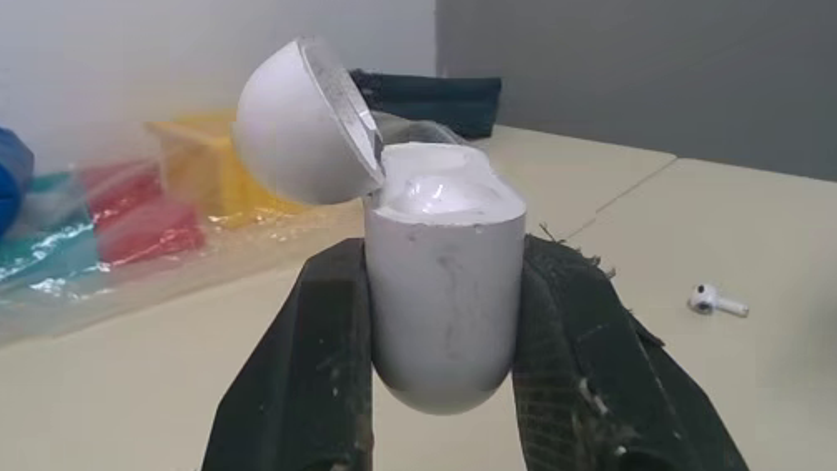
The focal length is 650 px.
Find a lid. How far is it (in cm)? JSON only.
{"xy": [307, 133], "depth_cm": 7.8}
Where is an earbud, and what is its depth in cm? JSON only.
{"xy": [706, 300], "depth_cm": 37.3}
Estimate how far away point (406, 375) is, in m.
0.081
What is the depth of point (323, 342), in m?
0.070
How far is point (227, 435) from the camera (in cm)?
6.2
